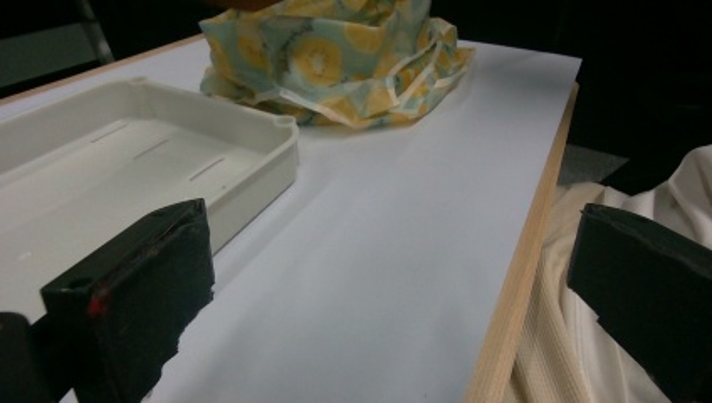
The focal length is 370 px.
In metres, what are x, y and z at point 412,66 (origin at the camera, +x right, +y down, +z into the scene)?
(0.062, -0.150, 0.402)

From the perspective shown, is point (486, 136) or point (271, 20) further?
point (486, 136)

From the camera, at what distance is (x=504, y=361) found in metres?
0.176

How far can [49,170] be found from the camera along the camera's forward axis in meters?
0.280

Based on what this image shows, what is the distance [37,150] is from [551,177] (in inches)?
15.94

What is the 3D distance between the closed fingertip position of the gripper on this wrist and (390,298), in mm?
96

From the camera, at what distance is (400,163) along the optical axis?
11.61 inches

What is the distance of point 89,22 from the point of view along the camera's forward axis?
1.550 m

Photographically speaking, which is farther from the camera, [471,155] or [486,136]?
[486,136]

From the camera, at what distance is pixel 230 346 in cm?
17.6

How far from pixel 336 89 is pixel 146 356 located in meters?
0.287

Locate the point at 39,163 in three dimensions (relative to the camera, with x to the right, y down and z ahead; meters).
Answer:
(-0.249, -0.030, 0.284)

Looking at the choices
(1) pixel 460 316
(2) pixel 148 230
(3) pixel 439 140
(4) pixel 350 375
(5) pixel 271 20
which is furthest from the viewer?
(3) pixel 439 140

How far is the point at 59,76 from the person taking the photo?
1.583 meters

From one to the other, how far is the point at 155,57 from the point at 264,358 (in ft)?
1.562

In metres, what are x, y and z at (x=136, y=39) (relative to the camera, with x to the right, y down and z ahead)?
(-0.961, -0.712, 1.584)

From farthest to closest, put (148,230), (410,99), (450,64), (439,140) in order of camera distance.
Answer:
(450,64), (410,99), (439,140), (148,230)

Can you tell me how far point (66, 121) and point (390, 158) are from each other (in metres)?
0.268

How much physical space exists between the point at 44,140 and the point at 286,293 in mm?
247

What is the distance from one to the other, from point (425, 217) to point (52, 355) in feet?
0.703

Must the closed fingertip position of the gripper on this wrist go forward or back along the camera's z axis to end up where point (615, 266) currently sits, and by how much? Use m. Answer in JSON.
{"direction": "back", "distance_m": 0.039}

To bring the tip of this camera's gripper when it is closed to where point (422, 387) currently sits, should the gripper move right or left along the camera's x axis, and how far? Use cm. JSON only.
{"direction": "right", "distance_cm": 2.0}

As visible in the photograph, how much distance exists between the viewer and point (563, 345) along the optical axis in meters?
0.204

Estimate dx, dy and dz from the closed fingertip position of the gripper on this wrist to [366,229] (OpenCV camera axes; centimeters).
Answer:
(-0.3, 1.0, 12.5)

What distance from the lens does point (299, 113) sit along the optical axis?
330 mm

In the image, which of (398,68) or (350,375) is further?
(398,68)

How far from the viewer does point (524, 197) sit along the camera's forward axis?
26.4 cm
